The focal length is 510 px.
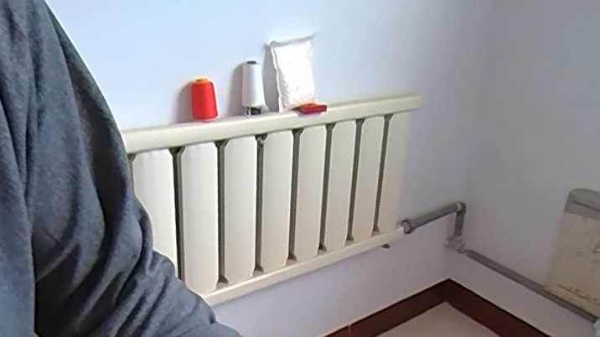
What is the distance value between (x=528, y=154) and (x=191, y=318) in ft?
4.910

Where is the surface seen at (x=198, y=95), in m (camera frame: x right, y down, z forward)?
(-0.237, -0.171, 1.177)

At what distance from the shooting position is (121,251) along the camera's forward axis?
366 mm

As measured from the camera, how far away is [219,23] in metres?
1.258

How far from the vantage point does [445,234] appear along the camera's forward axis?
1.973 meters

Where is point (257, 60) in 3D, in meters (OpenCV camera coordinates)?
(-0.105, -0.268, 1.257)

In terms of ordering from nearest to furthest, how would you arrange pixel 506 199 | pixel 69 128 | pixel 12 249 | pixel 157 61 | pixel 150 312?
1. pixel 12 249
2. pixel 69 128
3. pixel 150 312
4. pixel 157 61
5. pixel 506 199

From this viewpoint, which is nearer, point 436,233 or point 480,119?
point 480,119

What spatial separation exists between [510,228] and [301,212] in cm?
82.9

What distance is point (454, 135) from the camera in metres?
1.765

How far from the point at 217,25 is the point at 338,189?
0.600 meters

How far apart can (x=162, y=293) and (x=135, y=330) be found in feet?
0.107

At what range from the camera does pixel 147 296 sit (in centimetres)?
38.0

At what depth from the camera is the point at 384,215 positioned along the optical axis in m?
1.680

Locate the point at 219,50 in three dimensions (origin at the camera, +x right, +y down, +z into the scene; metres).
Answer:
(-0.208, -0.303, 1.300)

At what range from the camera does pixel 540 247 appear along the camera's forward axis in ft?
5.713

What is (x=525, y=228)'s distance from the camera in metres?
1.773

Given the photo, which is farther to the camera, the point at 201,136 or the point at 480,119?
the point at 480,119

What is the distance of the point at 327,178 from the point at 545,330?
1.004 meters

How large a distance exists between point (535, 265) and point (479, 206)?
0.271 metres

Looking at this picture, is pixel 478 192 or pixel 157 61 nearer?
pixel 157 61

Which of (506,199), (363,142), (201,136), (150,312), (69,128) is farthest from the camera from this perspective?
(506,199)

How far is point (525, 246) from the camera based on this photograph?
1.787 meters
